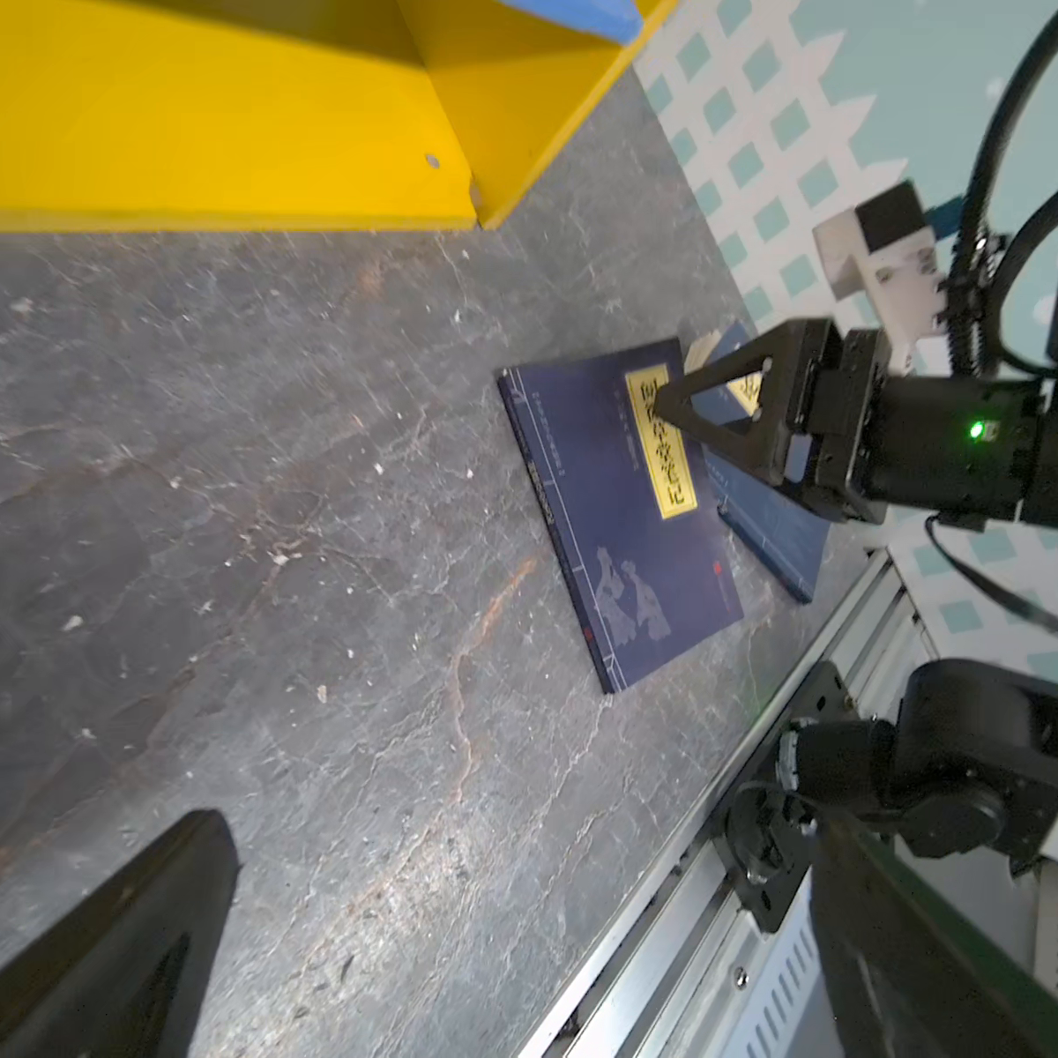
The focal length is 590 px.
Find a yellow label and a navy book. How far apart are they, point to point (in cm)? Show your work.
Yellow label: at (673, 460), depth ≈ 40.7 cm
Navy book: at (620, 479), depth ≈ 37.8 cm
Gap in the image plane ≈ 4.4 cm
Depth gap = 40.7 - 37.8 = 2.9 cm
Total distance = sqrt(gap in the image plane^2 + depth gap^2) = sqrt(4.4^2 + 2.9^2) = 5.3 cm
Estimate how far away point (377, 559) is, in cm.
27.4
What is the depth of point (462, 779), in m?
0.266
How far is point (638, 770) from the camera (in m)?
0.329
